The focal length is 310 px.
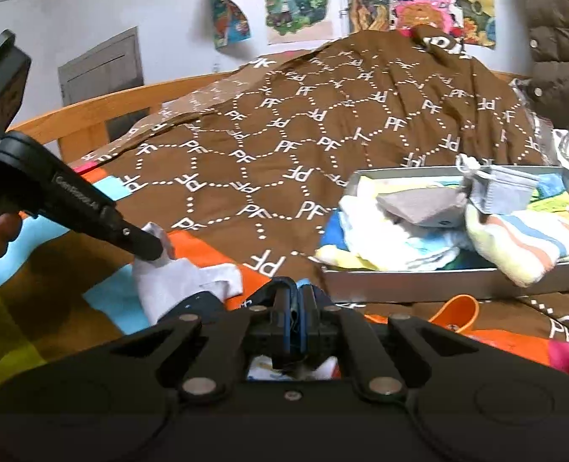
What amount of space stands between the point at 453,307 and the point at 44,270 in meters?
0.34

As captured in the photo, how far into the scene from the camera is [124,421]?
0.138 ft

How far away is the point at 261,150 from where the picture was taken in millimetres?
486

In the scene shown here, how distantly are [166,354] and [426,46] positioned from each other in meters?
0.79

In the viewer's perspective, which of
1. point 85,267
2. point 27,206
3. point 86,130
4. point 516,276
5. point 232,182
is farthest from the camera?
point 86,130

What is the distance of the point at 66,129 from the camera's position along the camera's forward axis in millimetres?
485

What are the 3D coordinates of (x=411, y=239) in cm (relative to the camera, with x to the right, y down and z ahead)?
(12.3, 0.8, 28.9)

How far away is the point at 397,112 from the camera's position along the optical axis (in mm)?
498

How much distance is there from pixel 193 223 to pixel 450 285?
271mm

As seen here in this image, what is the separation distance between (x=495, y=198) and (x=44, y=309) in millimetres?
412

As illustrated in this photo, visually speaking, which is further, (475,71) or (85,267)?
(475,71)

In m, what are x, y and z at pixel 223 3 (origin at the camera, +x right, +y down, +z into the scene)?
(-0.249, -0.900, 0.989)

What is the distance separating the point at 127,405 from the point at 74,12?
7.769 ft

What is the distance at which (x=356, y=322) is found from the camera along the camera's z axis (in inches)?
3.54

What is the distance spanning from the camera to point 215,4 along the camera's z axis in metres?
1.04

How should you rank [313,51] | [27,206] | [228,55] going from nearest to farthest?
[27,206] → [313,51] → [228,55]

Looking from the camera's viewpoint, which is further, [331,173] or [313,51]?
[313,51]

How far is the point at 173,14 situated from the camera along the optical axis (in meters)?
1.15

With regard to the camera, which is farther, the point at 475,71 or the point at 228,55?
the point at 228,55

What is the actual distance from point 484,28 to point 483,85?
0.60m

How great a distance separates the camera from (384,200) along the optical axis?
0.31 m

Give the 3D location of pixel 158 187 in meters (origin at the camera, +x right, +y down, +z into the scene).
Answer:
(-0.156, -0.054, 0.365)

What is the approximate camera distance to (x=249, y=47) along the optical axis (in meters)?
1.11
